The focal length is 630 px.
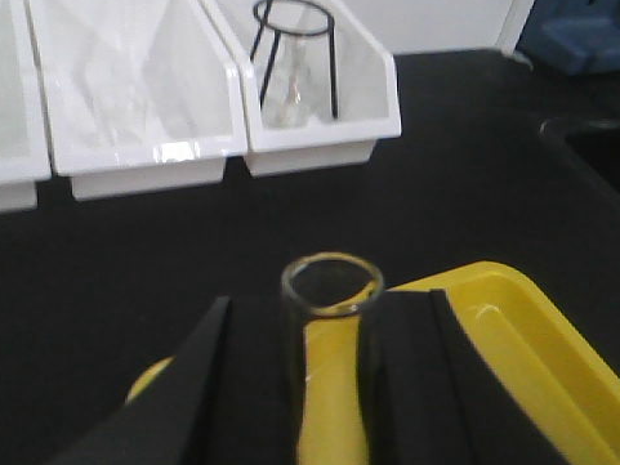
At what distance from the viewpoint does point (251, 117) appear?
1.820 feet

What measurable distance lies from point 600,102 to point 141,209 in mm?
625

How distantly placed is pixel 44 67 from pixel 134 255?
164mm

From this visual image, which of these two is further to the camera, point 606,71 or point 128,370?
point 606,71

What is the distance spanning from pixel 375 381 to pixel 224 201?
0.499 m

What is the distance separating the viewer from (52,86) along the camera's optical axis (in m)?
0.492

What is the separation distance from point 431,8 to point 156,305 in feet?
1.822

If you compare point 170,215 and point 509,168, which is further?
point 509,168

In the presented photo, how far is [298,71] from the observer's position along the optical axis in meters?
0.650

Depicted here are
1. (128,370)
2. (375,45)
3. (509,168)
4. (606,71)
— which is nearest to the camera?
(128,370)

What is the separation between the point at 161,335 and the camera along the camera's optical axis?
1.558 ft

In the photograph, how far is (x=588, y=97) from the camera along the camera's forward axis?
33.12 inches

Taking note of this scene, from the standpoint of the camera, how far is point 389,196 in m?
0.629

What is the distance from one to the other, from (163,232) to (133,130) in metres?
0.139

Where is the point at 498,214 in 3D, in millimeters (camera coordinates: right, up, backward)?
(190, 18, -637)

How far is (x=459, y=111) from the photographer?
0.766 m

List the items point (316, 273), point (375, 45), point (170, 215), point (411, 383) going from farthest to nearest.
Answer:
point (375, 45) > point (170, 215) > point (316, 273) > point (411, 383)

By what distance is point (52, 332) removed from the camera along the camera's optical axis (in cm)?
46.3

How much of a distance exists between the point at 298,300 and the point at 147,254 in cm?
43.6

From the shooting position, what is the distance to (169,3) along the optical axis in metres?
0.657

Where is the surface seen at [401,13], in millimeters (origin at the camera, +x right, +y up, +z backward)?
(120, 286, -808)

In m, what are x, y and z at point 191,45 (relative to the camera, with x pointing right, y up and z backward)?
(-0.117, 0.185, -0.621)

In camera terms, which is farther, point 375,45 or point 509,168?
point 509,168
